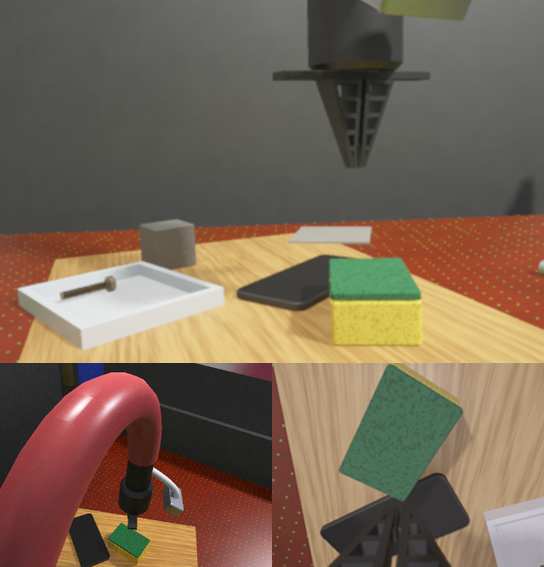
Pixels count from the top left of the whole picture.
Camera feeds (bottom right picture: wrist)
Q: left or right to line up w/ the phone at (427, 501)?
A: right
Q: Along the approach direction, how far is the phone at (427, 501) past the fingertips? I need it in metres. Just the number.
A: 0.116
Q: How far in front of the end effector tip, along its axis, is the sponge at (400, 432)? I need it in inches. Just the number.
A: 3.2
